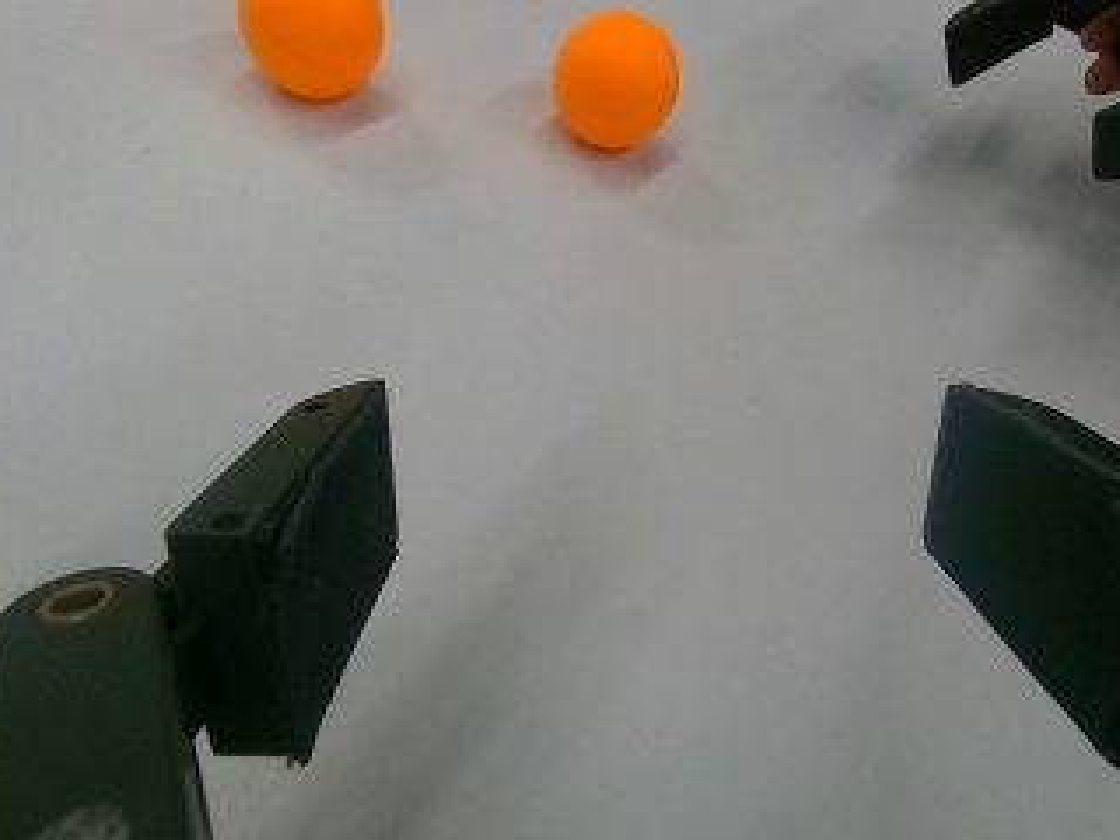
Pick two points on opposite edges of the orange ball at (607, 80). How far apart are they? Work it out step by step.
True size ≈ 3.8 cm
Endpoints: (554, 80), (677, 80)
Size in the image = 677 − 554 = 123 px
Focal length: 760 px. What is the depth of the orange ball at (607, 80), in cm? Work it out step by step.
Distance from the camera = focal length × true size / size in the image = 760 × 3.8 / 123 = 23.5 cm
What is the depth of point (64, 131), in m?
0.20
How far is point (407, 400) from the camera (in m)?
0.17
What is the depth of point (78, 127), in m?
0.20
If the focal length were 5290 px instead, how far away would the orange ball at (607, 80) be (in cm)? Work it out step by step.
Distance from the camera = focal length × true size / size in the image = 5290 × 3.8 / 123 = 163.4 cm
